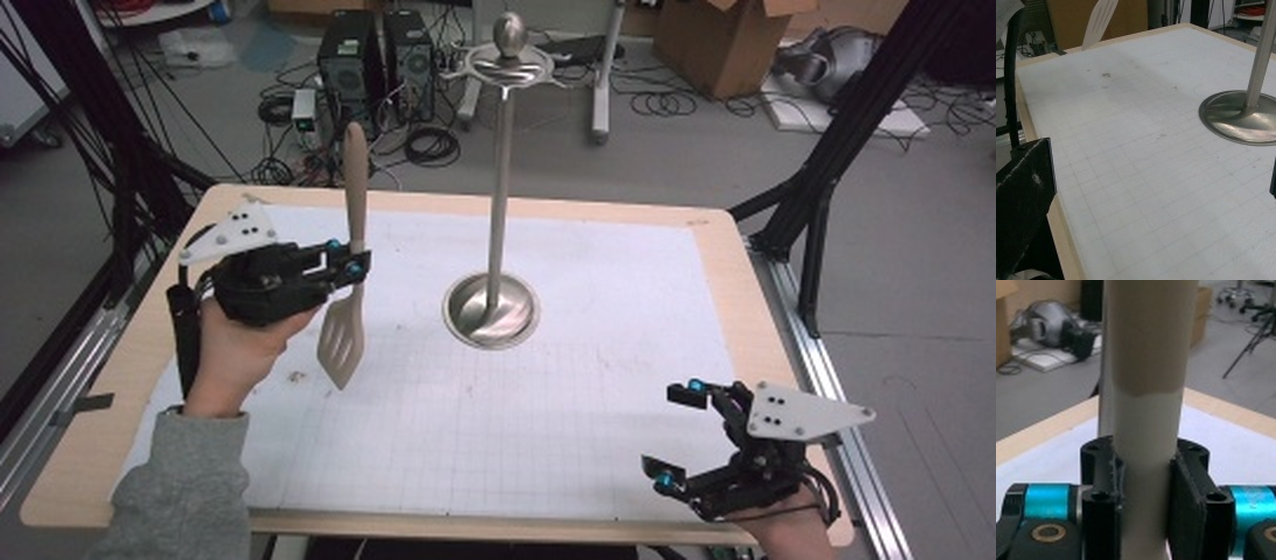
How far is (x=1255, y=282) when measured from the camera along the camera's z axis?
449.1 cm

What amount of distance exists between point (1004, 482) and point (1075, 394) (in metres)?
1.693

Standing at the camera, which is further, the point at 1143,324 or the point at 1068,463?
the point at 1068,463

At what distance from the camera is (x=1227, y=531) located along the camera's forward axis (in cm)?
7.6

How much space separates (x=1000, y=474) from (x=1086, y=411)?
22.0cm

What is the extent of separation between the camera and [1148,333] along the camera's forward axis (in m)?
0.078

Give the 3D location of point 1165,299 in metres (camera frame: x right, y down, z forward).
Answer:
(0.005, -0.022, 0.076)

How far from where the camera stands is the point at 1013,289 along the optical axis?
2.234 meters

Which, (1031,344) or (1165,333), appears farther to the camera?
(1031,344)

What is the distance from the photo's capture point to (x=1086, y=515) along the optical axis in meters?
0.075

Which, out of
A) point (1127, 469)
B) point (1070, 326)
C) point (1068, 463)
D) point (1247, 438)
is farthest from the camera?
point (1070, 326)

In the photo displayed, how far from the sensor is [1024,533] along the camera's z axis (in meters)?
0.066

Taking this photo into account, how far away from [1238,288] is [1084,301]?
1.765 metres

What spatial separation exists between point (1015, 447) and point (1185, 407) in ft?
0.967

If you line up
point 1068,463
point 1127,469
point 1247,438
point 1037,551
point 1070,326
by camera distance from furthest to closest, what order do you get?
point 1070,326 > point 1247,438 > point 1068,463 > point 1127,469 > point 1037,551

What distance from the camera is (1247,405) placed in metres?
2.214

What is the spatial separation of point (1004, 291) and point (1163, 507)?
7.597ft

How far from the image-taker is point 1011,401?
78.83 inches

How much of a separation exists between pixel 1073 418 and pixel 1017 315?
2255 millimetres

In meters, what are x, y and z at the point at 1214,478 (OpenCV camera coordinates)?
(0.099, 0.076, 0.515)

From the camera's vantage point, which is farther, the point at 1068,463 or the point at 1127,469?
the point at 1068,463

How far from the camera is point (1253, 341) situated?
8.411 feet

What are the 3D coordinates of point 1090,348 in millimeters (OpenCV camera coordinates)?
(-296, -448, 2540)
